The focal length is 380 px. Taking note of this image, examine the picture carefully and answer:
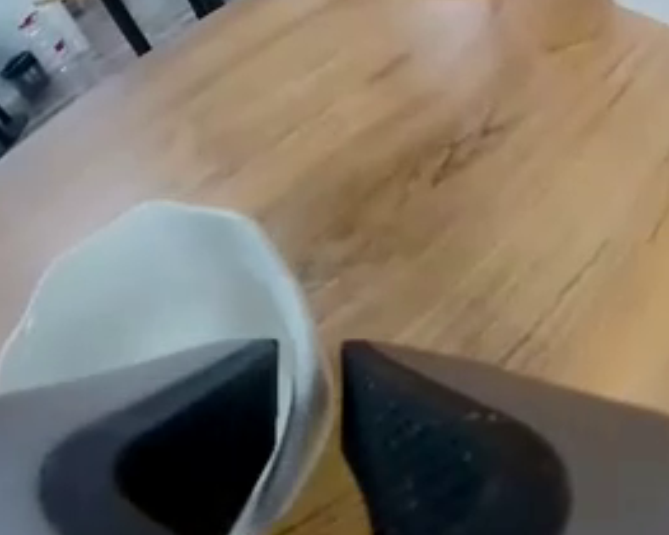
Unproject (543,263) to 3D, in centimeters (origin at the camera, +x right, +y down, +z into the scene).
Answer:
(9.4, 0.2, 16.7)

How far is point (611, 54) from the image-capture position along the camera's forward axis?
0.660 ft

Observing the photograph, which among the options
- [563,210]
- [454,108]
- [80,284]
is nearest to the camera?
[80,284]

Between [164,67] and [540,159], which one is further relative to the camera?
[164,67]

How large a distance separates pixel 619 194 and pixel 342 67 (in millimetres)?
202

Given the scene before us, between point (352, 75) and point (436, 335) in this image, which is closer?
point (436, 335)

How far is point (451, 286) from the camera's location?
0.573 feet

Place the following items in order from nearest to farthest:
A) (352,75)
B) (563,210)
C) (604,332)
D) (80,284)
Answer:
(80,284) < (604,332) < (563,210) < (352,75)

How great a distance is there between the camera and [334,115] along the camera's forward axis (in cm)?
23.7

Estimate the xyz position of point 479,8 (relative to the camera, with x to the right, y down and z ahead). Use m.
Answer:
(0.123, -0.201, 0.252)

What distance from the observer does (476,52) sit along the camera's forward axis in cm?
23.1

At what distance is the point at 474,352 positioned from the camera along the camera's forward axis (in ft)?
0.527

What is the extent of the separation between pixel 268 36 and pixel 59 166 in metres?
0.235

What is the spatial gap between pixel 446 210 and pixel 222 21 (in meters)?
0.335

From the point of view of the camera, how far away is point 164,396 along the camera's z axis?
76 millimetres

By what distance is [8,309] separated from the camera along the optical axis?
235 mm

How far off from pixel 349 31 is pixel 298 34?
0.050m

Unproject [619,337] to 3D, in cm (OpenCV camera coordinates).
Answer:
(11.7, 3.5, 14.6)

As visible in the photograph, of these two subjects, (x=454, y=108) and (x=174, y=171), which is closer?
(x=454, y=108)

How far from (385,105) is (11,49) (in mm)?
3108

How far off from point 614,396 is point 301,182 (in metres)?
0.185

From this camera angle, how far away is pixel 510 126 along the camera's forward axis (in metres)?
0.200

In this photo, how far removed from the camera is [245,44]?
309 millimetres
